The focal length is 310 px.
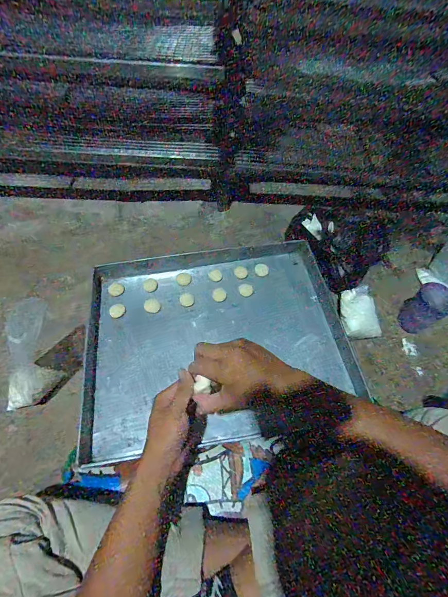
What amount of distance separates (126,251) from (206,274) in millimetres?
278

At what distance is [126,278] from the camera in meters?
0.73

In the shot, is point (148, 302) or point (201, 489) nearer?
point (201, 489)

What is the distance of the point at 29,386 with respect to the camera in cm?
60.6

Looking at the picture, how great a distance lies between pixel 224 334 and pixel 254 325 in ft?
0.25

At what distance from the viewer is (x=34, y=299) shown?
68.2 centimetres

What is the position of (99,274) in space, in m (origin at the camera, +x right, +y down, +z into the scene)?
(-0.288, -0.055, 0.711)

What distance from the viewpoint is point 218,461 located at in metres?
0.54

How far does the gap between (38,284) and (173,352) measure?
1.170 ft

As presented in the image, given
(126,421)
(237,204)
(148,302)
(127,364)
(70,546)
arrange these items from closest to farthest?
(70,546) < (126,421) < (127,364) < (148,302) < (237,204)

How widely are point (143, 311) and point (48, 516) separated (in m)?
0.40

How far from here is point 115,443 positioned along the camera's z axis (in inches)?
21.54

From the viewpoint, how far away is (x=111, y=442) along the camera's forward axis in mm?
547

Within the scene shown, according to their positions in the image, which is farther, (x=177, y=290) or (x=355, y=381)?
(x=177, y=290)

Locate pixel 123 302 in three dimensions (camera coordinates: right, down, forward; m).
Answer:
(-0.229, 0.009, 0.700)

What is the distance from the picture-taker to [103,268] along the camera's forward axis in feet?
2.35

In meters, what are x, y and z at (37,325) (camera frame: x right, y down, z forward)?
(-0.399, 0.057, 0.657)

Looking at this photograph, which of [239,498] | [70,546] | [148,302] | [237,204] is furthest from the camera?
[237,204]

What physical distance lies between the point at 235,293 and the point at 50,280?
438 millimetres

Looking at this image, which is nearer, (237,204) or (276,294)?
(276,294)

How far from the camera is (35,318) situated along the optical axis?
66.1 centimetres

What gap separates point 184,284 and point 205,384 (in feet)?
1.19

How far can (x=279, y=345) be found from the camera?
682 mm
